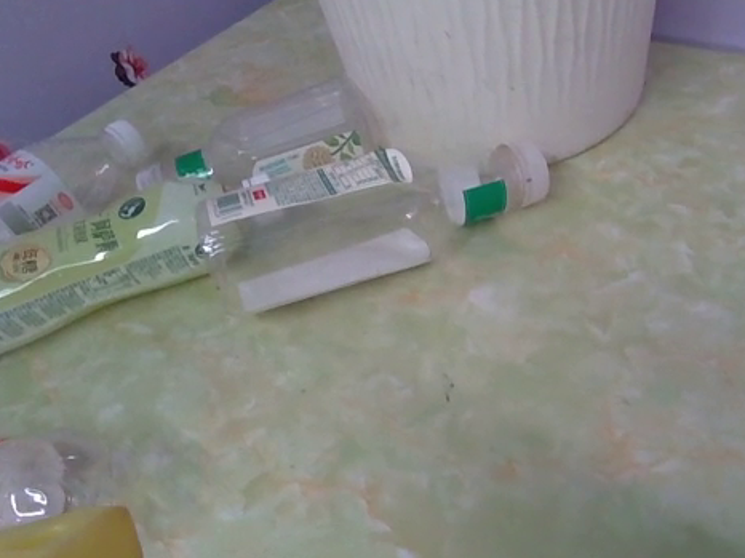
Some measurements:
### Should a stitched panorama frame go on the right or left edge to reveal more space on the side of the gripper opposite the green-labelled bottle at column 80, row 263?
Right

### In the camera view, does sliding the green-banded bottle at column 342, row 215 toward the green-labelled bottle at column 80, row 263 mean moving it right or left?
Left

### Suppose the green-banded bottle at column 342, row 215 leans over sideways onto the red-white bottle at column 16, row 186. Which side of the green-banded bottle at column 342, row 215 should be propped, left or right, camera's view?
Left

